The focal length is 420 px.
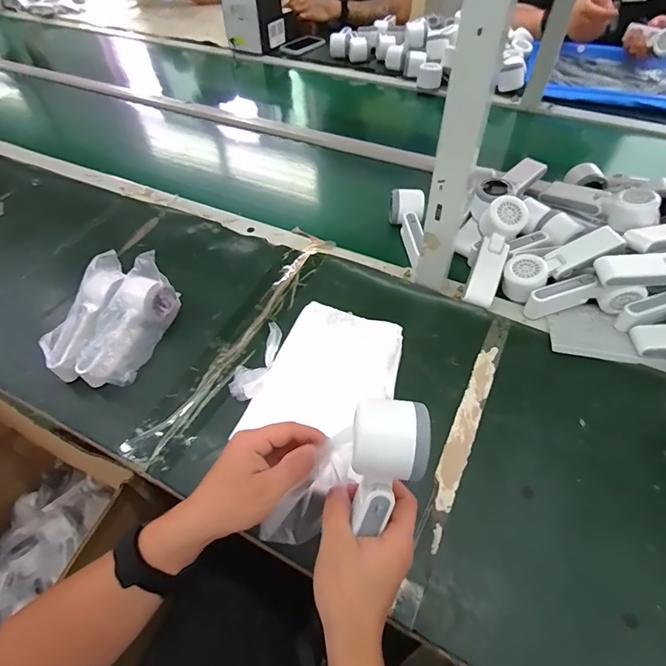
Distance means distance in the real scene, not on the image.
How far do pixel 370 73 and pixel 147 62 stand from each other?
94.8cm

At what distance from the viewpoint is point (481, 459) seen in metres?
0.48

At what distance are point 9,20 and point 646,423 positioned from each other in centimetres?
233.4

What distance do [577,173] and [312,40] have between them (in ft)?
3.31

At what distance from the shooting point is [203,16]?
146.1 centimetres

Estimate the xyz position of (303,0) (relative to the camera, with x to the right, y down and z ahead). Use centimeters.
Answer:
(-9.1, -104.8, 132.5)

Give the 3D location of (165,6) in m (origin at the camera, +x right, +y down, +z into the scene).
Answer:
(-0.634, -1.236, 1.595)

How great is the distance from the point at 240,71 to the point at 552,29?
876mm

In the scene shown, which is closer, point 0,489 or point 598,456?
point 598,456

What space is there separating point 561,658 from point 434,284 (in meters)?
0.44

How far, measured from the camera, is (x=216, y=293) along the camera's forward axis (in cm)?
65.5

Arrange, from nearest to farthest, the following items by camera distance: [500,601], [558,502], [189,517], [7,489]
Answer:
[189,517], [500,601], [558,502], [7,489]

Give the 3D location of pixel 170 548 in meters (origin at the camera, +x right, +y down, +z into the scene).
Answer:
(-0.131, 0.174, 0.338)

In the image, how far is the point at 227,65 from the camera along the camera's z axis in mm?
1318

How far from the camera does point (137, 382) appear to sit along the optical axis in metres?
0.56

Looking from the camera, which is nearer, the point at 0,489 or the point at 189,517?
the point at 189,517

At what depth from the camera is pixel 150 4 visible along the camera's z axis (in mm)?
1604

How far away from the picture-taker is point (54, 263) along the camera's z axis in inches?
27.84

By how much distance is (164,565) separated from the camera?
0.34m

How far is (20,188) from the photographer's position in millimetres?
847

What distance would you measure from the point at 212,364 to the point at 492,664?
0.44 metres

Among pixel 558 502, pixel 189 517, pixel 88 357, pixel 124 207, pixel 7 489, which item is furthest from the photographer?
pixel 7 489

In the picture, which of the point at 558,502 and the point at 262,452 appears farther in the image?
the point at 558,502
